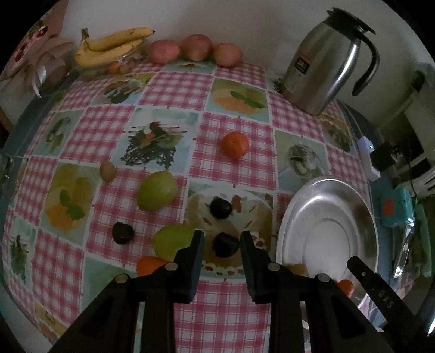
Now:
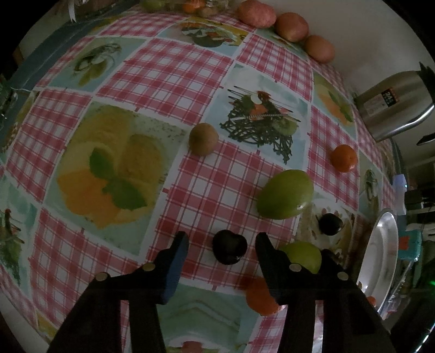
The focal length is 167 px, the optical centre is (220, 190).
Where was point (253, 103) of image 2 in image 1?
[145, 134]
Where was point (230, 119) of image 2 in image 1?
[127, 152]
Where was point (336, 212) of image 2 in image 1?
[235, 196]
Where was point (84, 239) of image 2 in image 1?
[59, 241]
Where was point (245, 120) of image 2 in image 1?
[137, 149]
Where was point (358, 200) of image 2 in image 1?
[277, 179]
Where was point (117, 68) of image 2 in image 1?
[69, 137]
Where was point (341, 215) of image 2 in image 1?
[246, 197]
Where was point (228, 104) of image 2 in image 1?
[127, 142]
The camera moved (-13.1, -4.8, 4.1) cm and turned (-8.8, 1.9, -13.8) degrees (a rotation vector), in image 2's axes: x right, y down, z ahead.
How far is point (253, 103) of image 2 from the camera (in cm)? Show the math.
Same point in image 1: (145, 134)
Lens distortion: too large to triangulate
Depth ≈ 16.3 cm
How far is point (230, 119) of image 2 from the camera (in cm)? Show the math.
Same point in image 1: (127, 152)
Lens distortion: too large to triangulate
Depth ≈ 15.2 cm
